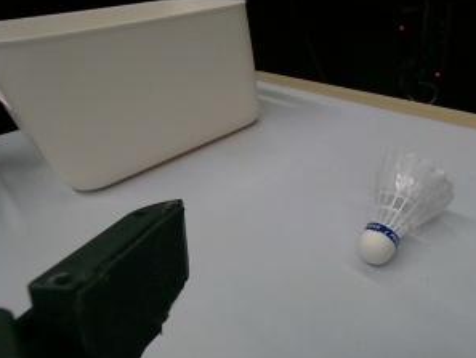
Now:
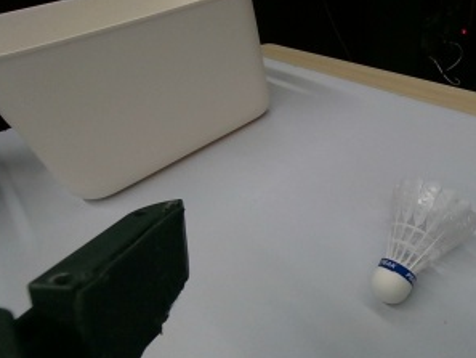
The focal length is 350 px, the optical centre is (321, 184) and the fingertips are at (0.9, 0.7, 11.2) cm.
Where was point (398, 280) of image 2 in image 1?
[383, 239]
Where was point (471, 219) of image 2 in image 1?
[447, 187]
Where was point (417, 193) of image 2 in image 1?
[398, 164]
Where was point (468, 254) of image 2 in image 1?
[446, 227]
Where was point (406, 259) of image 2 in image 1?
[390, 221]
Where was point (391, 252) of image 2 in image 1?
[376, 217]
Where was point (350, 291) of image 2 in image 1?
[337, 260]
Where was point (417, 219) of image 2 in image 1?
[398, 186]
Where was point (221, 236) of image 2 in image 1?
[216, 220]
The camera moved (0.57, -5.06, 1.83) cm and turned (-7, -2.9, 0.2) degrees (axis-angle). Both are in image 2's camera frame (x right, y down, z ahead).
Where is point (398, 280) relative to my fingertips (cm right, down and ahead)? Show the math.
Match in image 1: (383, 239)
Lens distortion: small
Corrected for the turn = (383, 239) rotated by (7, 2.9, -0.2) degrees = (401, 196)
Parallax in y = 196 − 280 = -84 px
Pixels from centre = 196 − 184 = 12 px
Depth = (focal length × move down − pixels from centre × move ahead) / parallax = (350 × (-5.06) − 12 × 1.83) / (-84) = (-1771 − 21.96) / (-84) = -1792.96 / (-84) = 21.3 cm
Right of the camera = (x − centre x) × depth / focal length = (398 − 321) × 21.3 / 350 = 4.7 cm
Down from the camera = (y − centre y) × depth / focal length = (280 − 184) × 21.3 / 350 = 5.8 cm
From the fingertips = (right, down, depth) − fingertips = (4.7, 5.8, 21.3) − (0.9, 0.7, 11.2) = (3.8, 5.1, 10.1) cm
Between the fingers? no
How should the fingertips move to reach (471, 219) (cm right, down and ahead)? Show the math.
Match in image 1: (447, 187)
Lens distortion: small
Corrected for the turn = (447, 187) rotated by (7, 2.9, -0.2) degrees = (468, 143)
Parallax in y = 143 − 219 = -76 px
Pixels from centre = 143 − 184 = -41 px
Depth = (focal length × move down − pixels from centre × move ahead) / parallax = (350 × (-5.06) − (-41) × 1.83) / (-76) = (-1771 − (-75.03)) / (-76) = -1695.97 / (-76) = 22.3 cm
Right of the camera = (x − centre x) × depth / focal length = (471 − 321) × 22.3 / 350 = 9.6 cm
Down from the camera = (y − centre y) × depth / focal length = (219 − 184) × 22.3 / 350 = 2.2 cm
From the fingertips = (right, down, depth) − fingertips = (9.6, 2.2, 22.3) − (0.9, 0.7, 11.2) = (8.7, 1.5, 11.1) cm
Between the fingers? no
